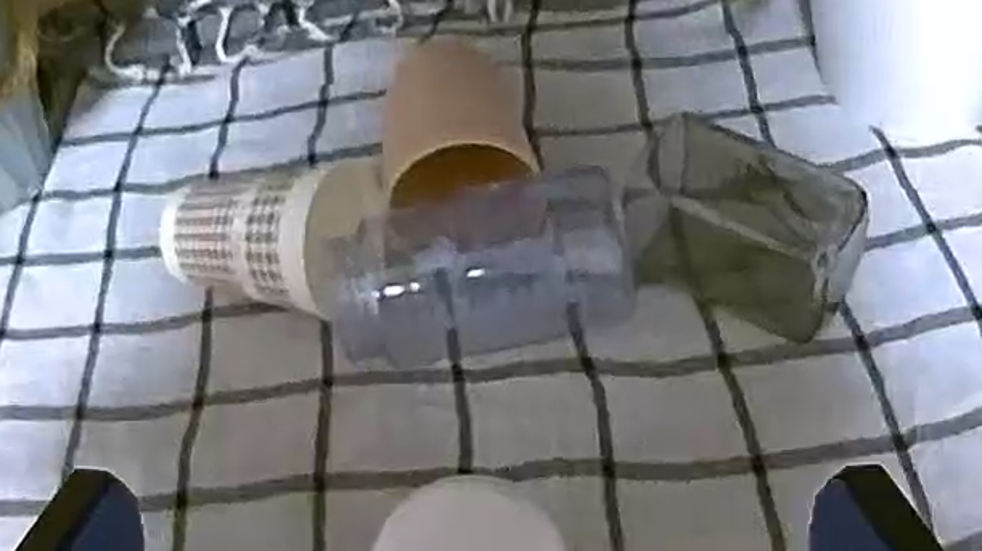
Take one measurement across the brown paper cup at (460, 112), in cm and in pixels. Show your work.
Real size ≈ 6.7 cm
Endpoints: (383, 131), (520, 99)
Apparent size = √((520 - 383)² + (131 - 99)²) = 141 px
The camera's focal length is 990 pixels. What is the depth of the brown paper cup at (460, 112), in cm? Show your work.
Distance = focal length · real size / apparent size = 990 · 6.7 / 141 = 47.0 cm
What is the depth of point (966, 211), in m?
0.437
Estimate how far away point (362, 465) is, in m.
0.396
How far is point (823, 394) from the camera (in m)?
0.384
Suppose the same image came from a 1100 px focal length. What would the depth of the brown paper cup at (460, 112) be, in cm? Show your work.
Distance = focal length · real size / apparent size = 1100 · 6.7 / 141 = 52.3 cm
